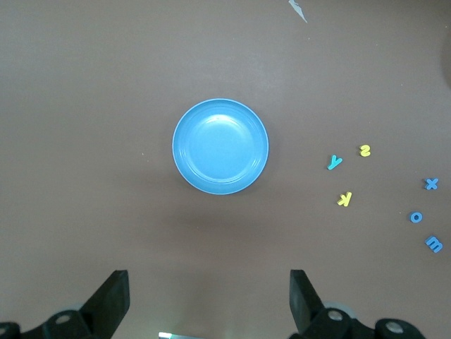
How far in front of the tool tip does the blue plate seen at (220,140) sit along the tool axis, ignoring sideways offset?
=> 41.9 cm
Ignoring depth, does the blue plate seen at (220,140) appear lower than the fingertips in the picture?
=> no
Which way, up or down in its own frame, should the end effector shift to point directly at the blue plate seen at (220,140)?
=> up
